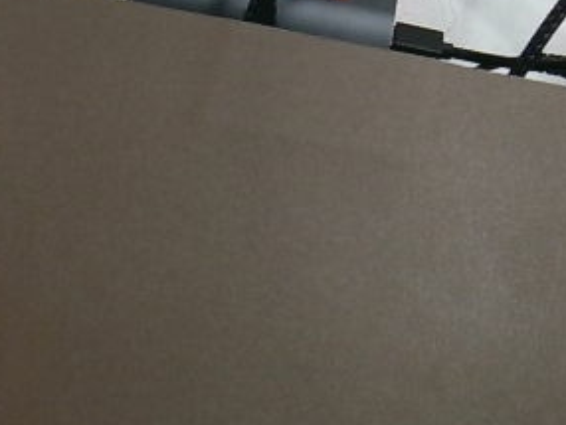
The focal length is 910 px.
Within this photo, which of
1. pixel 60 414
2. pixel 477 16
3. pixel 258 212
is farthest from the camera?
pixel 477 16

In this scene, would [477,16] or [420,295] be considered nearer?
[420,295]

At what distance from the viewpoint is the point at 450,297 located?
0.678ft

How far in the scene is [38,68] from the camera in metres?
0.224

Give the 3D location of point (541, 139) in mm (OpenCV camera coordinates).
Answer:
(64, -18, 224)

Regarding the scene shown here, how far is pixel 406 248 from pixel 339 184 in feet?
0.072

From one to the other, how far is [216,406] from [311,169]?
60 mm

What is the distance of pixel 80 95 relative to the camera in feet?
0.727

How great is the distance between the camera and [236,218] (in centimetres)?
21.1

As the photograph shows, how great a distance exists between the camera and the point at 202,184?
0.214 metres

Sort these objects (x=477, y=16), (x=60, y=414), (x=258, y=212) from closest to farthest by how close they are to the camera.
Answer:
(x=60, y=414) → (x=258, y=212) → (x=477, y=16)

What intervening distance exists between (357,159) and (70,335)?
0.078 m

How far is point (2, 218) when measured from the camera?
0.681ft

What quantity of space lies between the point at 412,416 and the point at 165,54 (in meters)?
0.106

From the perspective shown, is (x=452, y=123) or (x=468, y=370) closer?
(x=468, y=370)

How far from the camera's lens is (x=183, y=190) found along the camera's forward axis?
0.700ft

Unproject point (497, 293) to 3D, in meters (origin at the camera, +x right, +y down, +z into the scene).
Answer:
(0.049, 0.019, 0.207)

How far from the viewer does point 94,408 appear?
0.630 feet

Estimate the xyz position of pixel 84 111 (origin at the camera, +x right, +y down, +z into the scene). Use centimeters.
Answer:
(-4.7, -2.4, 22.0)

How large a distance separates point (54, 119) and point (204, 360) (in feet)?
0.225

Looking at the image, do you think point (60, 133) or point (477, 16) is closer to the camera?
point (60, 133)

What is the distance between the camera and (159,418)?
0.192 meters
